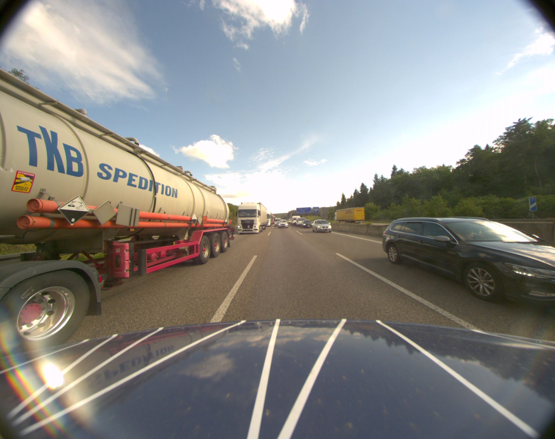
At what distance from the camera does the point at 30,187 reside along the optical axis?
7.91 ft

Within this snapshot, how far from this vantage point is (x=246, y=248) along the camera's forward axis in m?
12.1

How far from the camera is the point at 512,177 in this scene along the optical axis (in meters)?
50.7

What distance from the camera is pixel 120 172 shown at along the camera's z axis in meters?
3.82

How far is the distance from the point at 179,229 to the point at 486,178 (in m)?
92.9

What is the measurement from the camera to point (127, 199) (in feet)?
12.8

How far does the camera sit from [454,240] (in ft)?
16.6

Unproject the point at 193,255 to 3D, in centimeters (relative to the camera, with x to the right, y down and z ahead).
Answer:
(-275, 109, 633)

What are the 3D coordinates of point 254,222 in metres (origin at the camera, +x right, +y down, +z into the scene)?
(-2.86, 0.10, 22.78)

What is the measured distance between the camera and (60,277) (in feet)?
8.23

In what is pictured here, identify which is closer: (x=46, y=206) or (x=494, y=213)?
(x=46, y=206)

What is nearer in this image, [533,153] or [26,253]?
[26,253]

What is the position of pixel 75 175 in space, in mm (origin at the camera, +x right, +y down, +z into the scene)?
(-3045, -689, 2922)

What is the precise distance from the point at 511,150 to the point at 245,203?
240ft

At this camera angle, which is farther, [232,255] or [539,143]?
[539,143]

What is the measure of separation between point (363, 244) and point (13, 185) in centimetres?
1288

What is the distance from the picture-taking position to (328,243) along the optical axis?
13.0 metres

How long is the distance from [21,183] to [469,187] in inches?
3654

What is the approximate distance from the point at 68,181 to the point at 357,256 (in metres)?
8.80

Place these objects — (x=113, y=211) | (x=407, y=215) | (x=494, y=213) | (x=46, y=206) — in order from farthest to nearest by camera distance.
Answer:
1. (x=407, y=215)
2. (x=494, y=213)
3. (x=113, y=211)
4. (x=46, y=206)

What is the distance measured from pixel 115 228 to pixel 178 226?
2.13m

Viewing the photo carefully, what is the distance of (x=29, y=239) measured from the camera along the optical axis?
2.31 metres

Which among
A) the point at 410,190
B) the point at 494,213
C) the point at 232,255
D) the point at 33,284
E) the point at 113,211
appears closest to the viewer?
the point at 33,284
